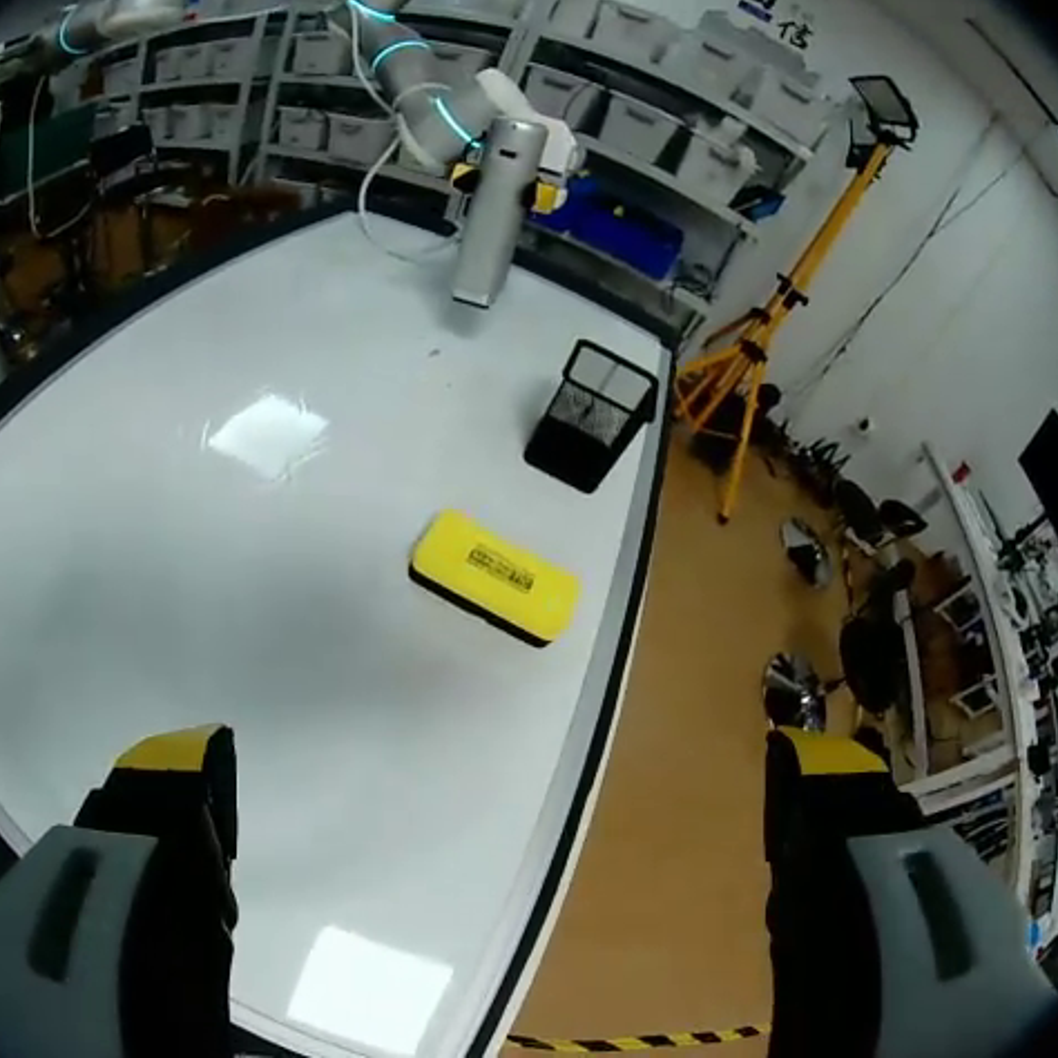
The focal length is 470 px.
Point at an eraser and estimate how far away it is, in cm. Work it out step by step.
Position in the image: (494, 576)
Opposite edges: (420, 537), (571, 619)
Apparent size = √((571 − 420)² + (619 − 537)²) = 172 px
Real size ≈ 11.4 cm
Distance = focal length × real size ÷ apparent size = 470 × 11.4 ÷ 172 = 31.2 cm
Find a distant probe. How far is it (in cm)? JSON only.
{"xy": [485, 210], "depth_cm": 33.8}
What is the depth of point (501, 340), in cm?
51.8
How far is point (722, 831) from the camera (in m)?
1.025
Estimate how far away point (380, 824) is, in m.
0.219
